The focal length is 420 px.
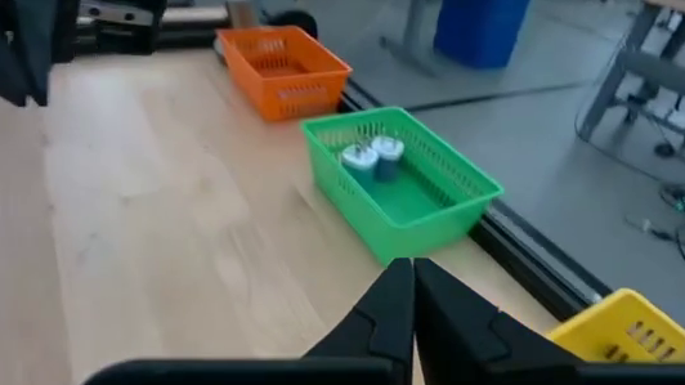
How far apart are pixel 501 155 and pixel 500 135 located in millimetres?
215

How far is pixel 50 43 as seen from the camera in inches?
9.31

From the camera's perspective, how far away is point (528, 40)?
375.1cm

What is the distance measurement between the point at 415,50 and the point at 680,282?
230.8 cm

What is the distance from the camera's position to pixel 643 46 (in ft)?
7.62

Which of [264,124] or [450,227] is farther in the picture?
[264,124]

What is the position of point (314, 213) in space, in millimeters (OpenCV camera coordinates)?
(-24, 18, 368)

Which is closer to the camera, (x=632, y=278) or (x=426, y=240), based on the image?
(x=426, y=240)

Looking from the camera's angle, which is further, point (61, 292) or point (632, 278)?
point (632, 278)

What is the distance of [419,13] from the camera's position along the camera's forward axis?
2.94 meters

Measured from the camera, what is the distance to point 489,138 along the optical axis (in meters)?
2.27

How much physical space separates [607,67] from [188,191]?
13.168 feet

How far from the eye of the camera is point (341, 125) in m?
0.39

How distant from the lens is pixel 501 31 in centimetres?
297.4

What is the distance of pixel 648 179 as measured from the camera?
2.09m

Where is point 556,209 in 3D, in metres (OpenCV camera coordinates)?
(0.966, 0.075, 1.812)

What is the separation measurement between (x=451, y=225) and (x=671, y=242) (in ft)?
6.36

